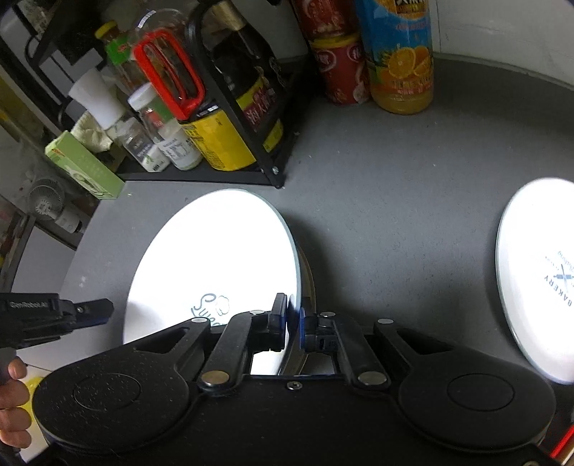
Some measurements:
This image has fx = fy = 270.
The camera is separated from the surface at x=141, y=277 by 21.3 cm.
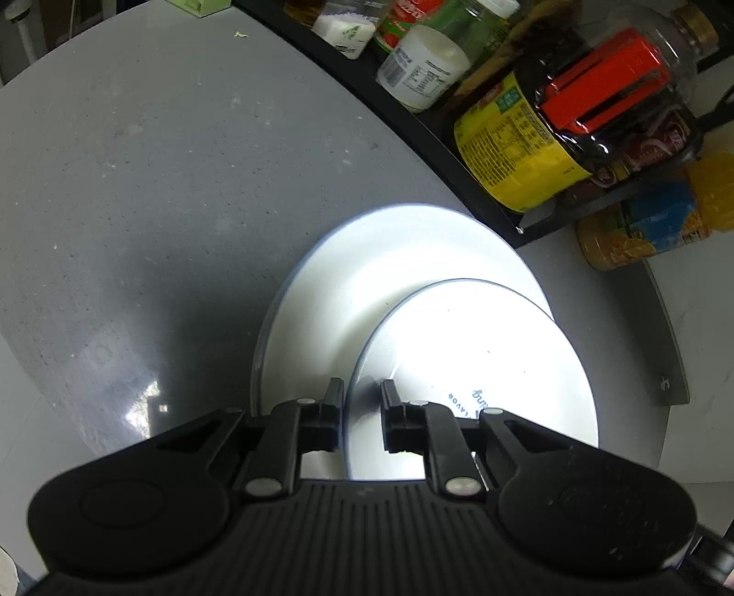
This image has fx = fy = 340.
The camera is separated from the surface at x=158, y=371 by 15.1 cm.
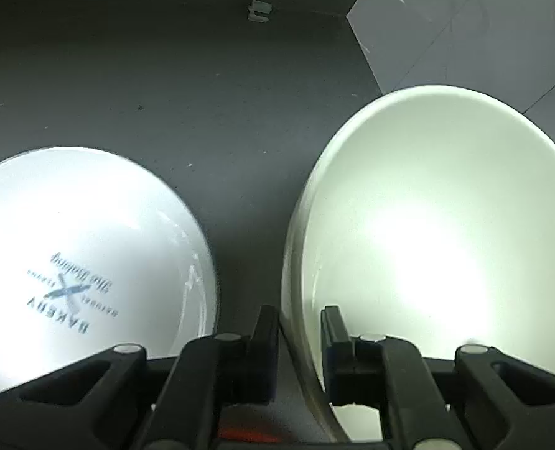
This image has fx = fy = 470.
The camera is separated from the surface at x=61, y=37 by 33.1 cm.
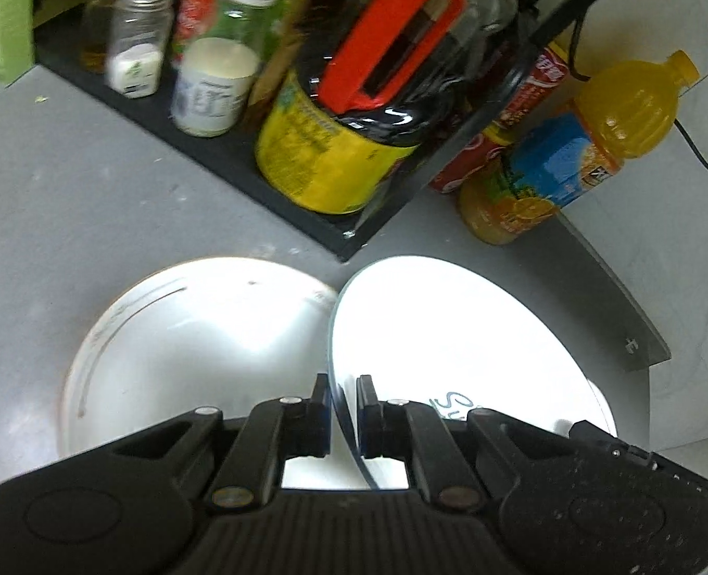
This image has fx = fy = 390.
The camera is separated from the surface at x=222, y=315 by 22.2 cm.
